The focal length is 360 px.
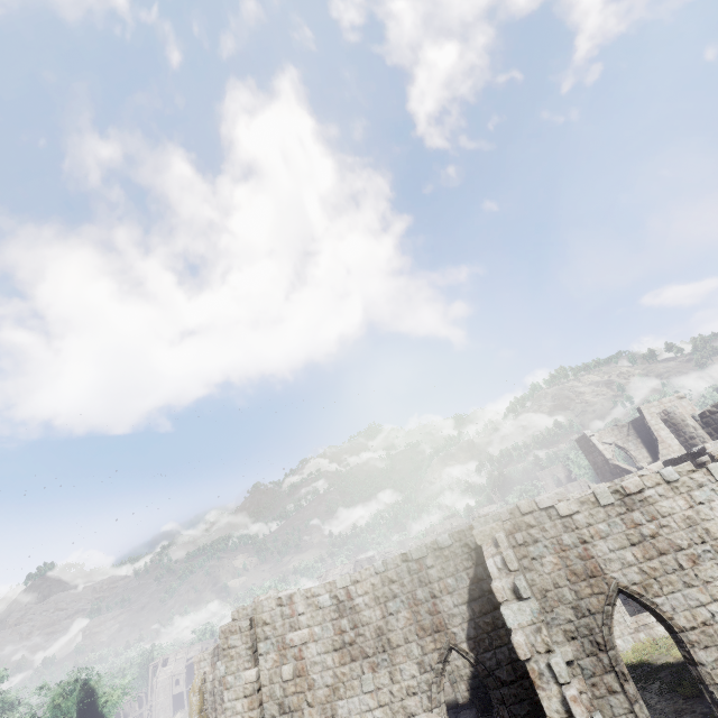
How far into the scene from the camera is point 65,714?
26297 millimetres

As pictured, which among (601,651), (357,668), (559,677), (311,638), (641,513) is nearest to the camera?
(559,677)

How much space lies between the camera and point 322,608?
41.8 feet

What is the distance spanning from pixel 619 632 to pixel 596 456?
51.2ft

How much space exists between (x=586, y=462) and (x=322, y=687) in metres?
69.5

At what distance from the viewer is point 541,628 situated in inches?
274

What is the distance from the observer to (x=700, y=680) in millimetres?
9289

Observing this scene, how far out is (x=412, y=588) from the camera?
12.1m

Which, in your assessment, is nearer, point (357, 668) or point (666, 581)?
point (666, 581)

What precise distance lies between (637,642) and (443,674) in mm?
12055

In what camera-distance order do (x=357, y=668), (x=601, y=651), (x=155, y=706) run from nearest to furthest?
(x=601, y=651) → (x=357, y=668) → (x=155, y=706)

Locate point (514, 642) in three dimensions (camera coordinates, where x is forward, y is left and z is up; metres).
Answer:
(6.81, -2.95, -5.37)

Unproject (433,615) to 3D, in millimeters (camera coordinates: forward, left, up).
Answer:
(11578, -2406, -8268)

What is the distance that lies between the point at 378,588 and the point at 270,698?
5.05 metres

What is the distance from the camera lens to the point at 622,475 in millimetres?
27688

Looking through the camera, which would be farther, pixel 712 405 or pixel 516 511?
pixel 712 405

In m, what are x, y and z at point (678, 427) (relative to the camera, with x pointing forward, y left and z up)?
(20.50, -18.23, -3.94)

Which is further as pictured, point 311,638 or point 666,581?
point 311,638

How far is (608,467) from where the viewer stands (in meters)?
28.8

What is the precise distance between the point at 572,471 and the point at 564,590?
8183cm

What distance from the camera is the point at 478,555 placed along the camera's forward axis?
1184 cm

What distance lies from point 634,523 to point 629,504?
534 millimetres

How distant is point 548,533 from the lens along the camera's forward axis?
1142cm
